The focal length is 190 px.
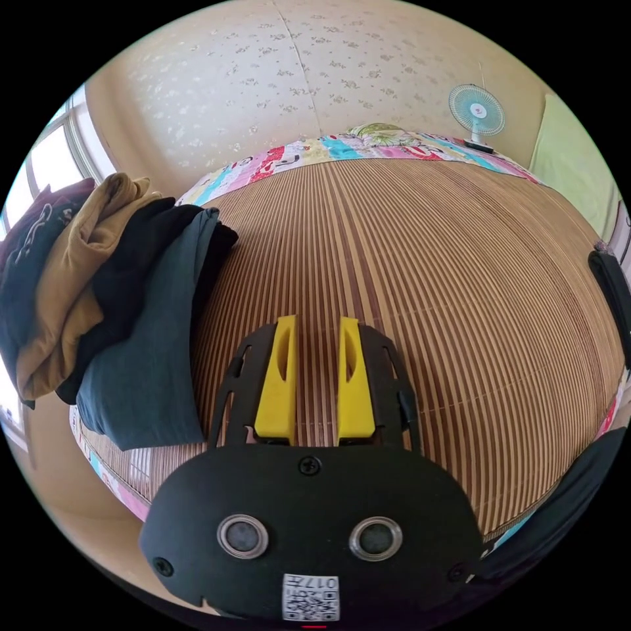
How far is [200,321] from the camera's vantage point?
257mm

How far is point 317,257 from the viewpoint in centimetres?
27.0

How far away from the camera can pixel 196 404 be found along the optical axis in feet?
0.62

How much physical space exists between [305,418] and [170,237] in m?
0.31

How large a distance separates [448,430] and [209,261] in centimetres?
39.1

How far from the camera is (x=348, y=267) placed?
24.5cm

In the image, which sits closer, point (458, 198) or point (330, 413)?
point (330, 413)

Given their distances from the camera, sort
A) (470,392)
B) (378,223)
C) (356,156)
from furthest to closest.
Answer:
(356,156)
(378,223)
(470,392)

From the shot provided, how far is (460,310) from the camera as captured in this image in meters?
0.18

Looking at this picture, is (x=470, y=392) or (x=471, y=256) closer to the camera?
(x=470, y=392)

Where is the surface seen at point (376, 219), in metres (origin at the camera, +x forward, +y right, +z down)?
(0.292, 0.105, -0.182)

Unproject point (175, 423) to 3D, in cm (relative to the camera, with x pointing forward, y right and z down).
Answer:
(15.6, -16.2, 11.6)

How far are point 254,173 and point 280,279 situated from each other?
819 millimetres

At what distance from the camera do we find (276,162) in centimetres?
71.4

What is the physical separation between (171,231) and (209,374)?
222mm

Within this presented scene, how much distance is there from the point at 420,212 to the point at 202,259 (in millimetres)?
384

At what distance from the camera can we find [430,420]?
0.438 feet

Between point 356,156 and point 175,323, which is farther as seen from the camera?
point 356,156

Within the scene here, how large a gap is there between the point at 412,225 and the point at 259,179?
665 mm

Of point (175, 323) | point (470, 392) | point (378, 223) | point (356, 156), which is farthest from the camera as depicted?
point (356, 156)

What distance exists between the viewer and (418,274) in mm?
212

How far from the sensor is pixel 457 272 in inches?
7.87

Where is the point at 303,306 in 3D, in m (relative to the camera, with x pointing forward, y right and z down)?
(0.229, -0.017, -0.019)
